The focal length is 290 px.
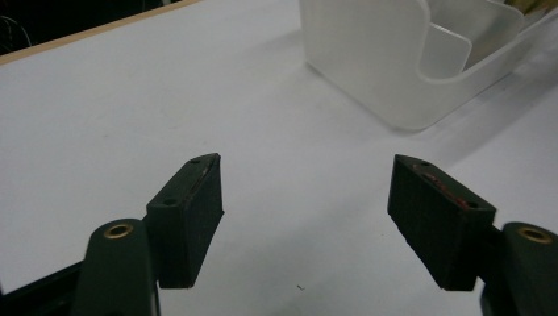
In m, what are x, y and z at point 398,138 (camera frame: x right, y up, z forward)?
(0.085, 0.013, 0.200)

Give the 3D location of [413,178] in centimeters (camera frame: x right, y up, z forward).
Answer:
(4.2, -0.6, 8.7)

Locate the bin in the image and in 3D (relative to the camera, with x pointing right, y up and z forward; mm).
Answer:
(395, 73), at (73, 52, 175)

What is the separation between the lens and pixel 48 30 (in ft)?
4.734

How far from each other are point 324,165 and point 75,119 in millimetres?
206

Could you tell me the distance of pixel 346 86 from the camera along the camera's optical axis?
0.747ft

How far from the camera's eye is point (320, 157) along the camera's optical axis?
194mm

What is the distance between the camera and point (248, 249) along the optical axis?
0.155 metres

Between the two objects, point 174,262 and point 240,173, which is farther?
point 240,173

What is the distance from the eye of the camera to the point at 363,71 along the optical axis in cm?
20.0

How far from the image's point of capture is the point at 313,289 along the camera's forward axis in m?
0.140

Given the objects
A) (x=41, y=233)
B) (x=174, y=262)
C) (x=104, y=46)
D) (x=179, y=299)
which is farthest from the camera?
(x=104, y=46)

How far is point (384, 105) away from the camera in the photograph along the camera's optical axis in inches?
7.93

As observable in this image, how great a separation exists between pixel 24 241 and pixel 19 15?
5.866 feet

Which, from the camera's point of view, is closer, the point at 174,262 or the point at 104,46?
the point at 174,262

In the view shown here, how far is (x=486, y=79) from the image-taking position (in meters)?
0.206

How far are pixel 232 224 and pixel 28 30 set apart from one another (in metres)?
1.894

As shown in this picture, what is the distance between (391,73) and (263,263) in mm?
137
